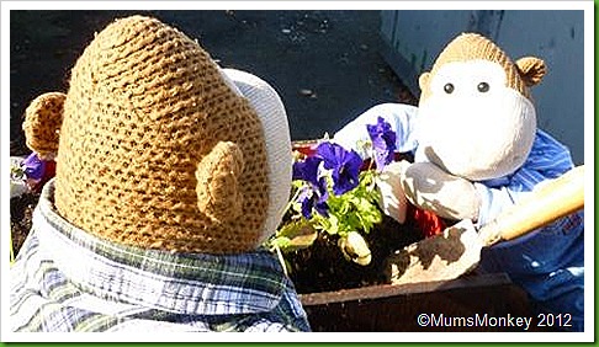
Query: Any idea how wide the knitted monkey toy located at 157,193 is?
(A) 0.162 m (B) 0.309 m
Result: A
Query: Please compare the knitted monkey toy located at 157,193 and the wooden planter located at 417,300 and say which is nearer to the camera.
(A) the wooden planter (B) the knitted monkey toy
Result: B
